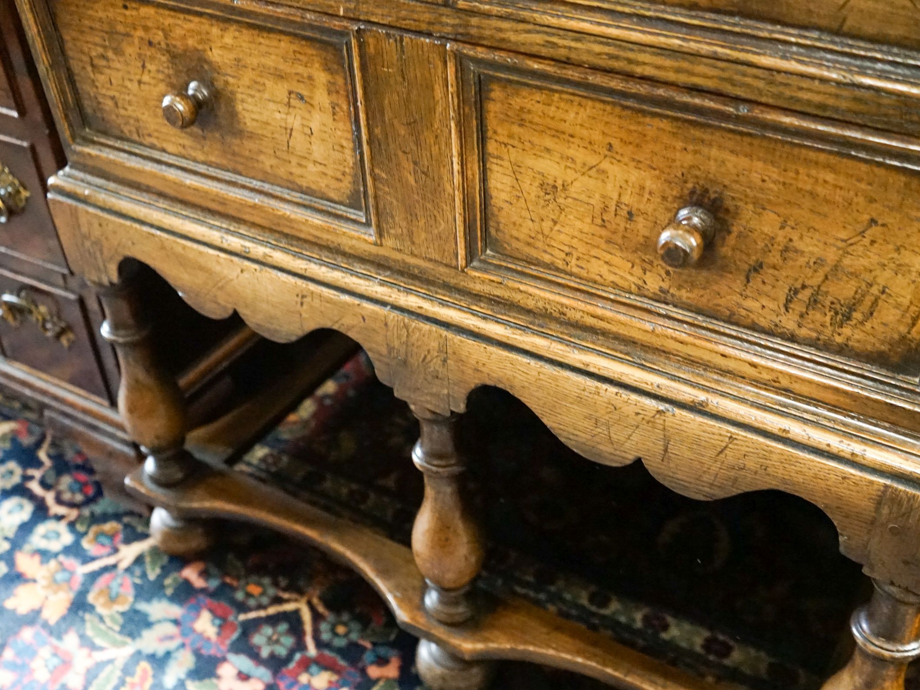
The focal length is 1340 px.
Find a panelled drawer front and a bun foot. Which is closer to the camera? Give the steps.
Panelled drawer front: pixel (775, 227), depth ~ 98.3 cm
Bun foot: pixel (450, 671), depth ~ 143.3 cm
Compare the depths: 98.3 < 143.3
Answer: panelled drawer front
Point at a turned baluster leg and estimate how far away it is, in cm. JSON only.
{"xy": [444, 553], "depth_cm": 133.6}
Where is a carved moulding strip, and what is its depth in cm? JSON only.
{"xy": [549, 389], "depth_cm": 113.0}
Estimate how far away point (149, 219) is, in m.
1.273
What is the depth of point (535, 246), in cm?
108.6
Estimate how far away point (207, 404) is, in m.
1.703
